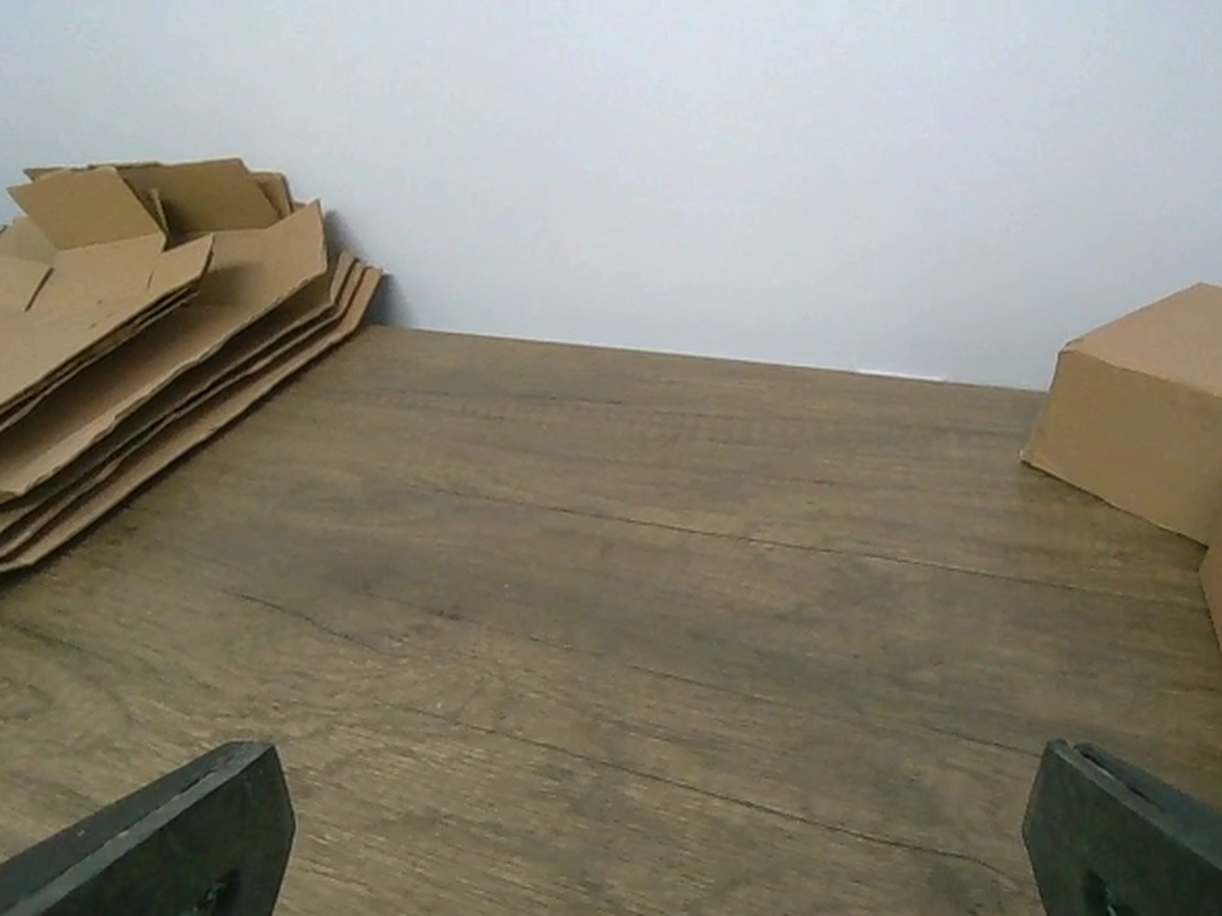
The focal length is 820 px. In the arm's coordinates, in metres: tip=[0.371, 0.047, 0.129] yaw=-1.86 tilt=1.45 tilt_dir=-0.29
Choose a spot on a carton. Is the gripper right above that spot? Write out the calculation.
Carton: at (1195, 384)
Going straight down, the gripper lands: below the picture
Error right in the picture ~ 0.196 m
Error up in the picture ~ 0.212 m
Picture right, in the arm's axes = (cos(yaw), sin(yaw)) = (cos(-1.86), sin(-1.86)) = (-0.285, -0.958)
Picture up, in the arm's axes = (-sin(yaw), cos(yaw)) = (0.958, -0.285)
Move = error right * picture right + error up * picture up = 0.196 * (-0.285, -0.958) + 0.212 * (0.958, -0.285) = (0.147, -0.248) m
Goal = tip + move = (0.371, 0.047) + (0.147, -0.248) = (0.518, -0.201) m
Length of the move = sqrt(0.147**2 + (-0.248)**2) = 0.288 m
Lined up (within 0.02 m)? 0.288 >= 0.02, so no
